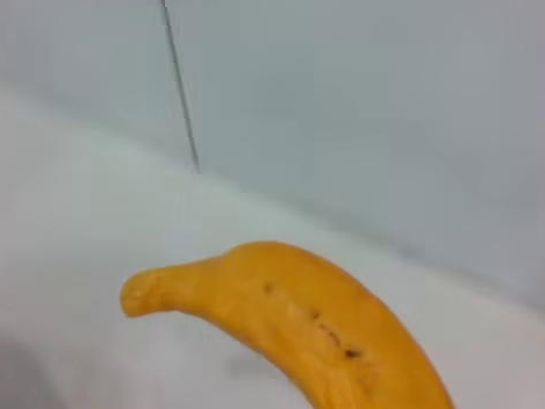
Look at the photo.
Query: In three-dimensional space, how far apart are the spot at x=302, y=101 and the spot at x=51, y=35? (in inches)
Result: About 7.1 inches.
Query: Which one is closer to the lens, the spot at x=300, y=108 or the spot at x=51, y=35, in this image?
Result: The spot at x=300, y=108.
Query: Now determine: the spot at x=205, y=141 or the spot at x=302, y=101, which is farther from the camera?
Result: The spot at x=205, y=141.
Query: What's the distance from my viewpoint to the spot at x=144, y=381? (in inches)
Result: About 13.9 inches.
Query: Give me the range from the camera to the spot at x=513, y=250. (in inches)
Result: About 14.1 inches.
Query: is the spot at x=316, y=152 further away than 20 inches from cam
Result: No.
Query: distance the spot at x=205, y=141 and the spot at x=300, y=108
(in inches)
Result: About 3.6 inches.
